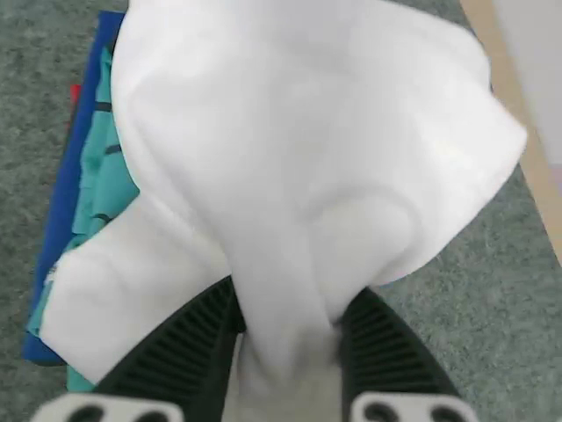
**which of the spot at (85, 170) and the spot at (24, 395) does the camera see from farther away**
the spot at (24, 395)

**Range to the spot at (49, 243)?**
~17.9 centimetres

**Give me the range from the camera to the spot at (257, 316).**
~12.1 centimetres

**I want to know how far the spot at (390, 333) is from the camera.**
~9.9 centimetres

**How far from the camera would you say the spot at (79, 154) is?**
~18.1 centimetres

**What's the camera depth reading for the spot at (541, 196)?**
~32.5 centimetres

